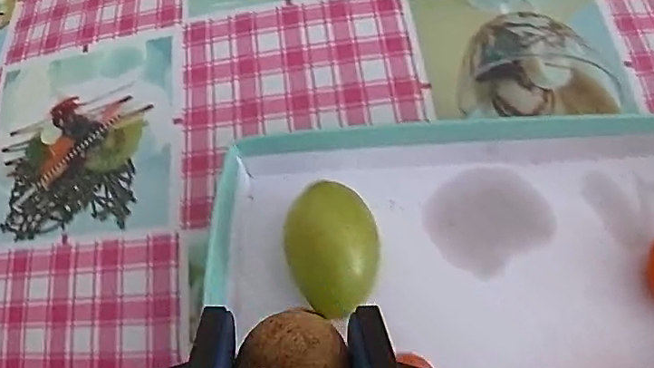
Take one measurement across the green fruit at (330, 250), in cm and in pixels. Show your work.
Physical size ≈ 3.7 cm
Opposite edges: (283, 250), (380, 250)
Apparent size = 380 - 283 = 97 px
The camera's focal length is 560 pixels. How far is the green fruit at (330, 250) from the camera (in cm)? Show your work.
Depth = focal length · physical size / apparent size = 560 · 3.7 / 97 = 21.4 cm
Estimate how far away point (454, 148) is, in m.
0.239
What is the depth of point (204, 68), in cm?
29.6
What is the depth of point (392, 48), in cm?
28.3
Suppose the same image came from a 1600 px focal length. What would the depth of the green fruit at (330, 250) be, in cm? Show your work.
Depth = focal length · physical size / apparent size = 1600 · 3.7 / 97 = 61.0 cm
